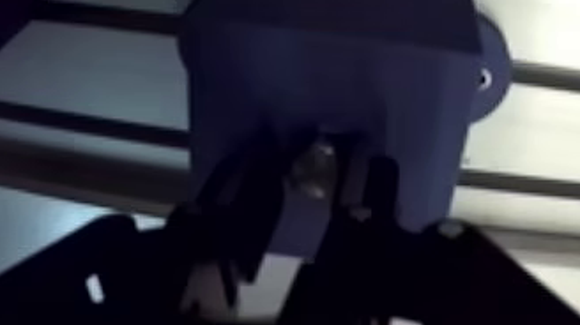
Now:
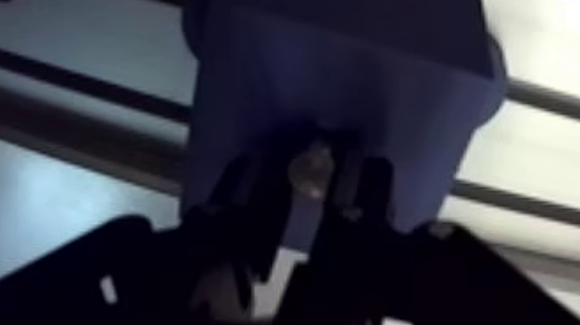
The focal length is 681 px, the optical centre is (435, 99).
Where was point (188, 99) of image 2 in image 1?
[186, 122]
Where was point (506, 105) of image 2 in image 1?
[512, 88]
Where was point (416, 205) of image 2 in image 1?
[425, 202]
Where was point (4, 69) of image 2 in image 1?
[9, 121]
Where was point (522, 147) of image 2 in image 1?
[531, 128]
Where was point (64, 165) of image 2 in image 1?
[80, 207]
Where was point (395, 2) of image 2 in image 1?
out of view
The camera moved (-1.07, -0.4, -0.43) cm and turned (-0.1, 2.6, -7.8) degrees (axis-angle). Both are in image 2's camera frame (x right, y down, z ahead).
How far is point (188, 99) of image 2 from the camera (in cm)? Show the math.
In image 1: (186, 122)
Lens distortion: too large to triangulate
Estimated depth ≈ 25.4 cm
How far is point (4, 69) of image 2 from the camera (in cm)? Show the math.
In image 1: (9, 121)
Lens distortion: too large to triangulate
Estimated depth ≈ 24.6 cm
